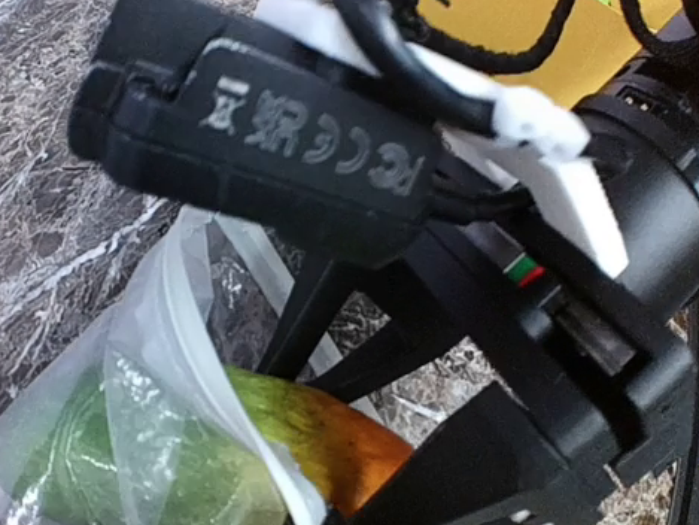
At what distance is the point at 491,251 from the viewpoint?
10.1 centimetres

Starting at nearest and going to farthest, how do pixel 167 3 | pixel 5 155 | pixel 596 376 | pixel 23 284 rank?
pixel 167 3
pixel 596 376
pixel 23 284
pixel 5 155

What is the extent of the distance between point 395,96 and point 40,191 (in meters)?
0.247

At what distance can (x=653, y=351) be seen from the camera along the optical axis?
0.073m

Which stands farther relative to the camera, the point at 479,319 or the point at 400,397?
the point at 400,397

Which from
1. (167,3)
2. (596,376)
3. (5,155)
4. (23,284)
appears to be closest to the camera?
(167,3)

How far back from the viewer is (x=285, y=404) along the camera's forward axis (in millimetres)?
126

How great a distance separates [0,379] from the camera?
188 millimetres

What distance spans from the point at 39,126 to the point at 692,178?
313 millimetres

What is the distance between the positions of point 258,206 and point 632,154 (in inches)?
3.28

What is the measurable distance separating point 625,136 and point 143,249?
0.698ft

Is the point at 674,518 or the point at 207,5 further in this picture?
the point at 674,518

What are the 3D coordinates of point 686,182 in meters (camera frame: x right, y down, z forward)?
(0.073, -0.017, 0.094)

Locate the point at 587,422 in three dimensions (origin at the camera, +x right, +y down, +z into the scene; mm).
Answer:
(38, 25, 72)

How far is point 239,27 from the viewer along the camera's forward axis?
0.167 ft

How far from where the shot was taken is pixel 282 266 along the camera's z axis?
0.222m

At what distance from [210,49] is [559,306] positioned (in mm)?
73

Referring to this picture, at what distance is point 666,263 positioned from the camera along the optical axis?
9.6 centimetres

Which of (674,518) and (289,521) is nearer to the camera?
(289,521)

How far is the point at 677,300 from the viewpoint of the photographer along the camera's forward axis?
0.331 feet

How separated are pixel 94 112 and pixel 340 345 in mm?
197

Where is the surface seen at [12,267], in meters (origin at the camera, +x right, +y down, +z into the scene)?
(-0.165, 0.003, 0.214)

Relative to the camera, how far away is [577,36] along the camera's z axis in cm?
27.5
